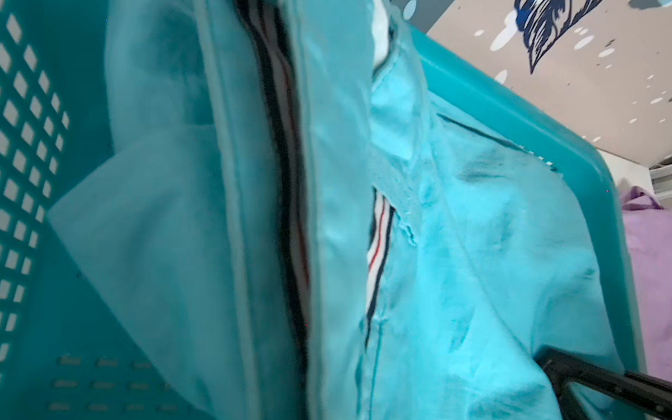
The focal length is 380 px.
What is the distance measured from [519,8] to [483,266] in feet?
0.742

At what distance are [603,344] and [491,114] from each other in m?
0.129

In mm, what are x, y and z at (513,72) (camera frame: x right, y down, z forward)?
(171, -124, 392)

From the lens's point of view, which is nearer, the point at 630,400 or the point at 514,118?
the point at 630,400

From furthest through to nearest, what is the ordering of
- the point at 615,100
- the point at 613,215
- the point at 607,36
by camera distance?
the point at 615,100, the point at 607,36, the point at 613,215

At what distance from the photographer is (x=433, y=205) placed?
17.8cm

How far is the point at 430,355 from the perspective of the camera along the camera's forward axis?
0.161 metres

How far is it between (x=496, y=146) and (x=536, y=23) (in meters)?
0.178

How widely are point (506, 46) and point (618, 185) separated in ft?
1.079

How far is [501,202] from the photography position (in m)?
0.210

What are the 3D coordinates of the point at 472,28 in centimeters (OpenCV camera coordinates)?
(11.0, -13.9, 33.0)

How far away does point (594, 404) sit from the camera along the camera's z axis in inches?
7.48

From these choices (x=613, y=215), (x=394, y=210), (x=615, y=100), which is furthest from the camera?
(x=615, y=100)

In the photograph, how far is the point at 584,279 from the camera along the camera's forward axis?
0.708 ft

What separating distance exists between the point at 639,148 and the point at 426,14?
470 millimetres

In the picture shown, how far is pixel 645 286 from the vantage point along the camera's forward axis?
1.457ft

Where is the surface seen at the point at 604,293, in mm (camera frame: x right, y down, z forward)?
(159, 48, 235)

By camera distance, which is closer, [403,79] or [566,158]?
[403,79]

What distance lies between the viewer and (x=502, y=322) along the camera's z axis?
17.9 centimetres

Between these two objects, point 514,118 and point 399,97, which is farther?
point 514,118

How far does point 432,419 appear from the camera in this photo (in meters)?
0.154

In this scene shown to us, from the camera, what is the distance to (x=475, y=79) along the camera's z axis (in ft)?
0.678

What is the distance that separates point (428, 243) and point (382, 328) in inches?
1.83
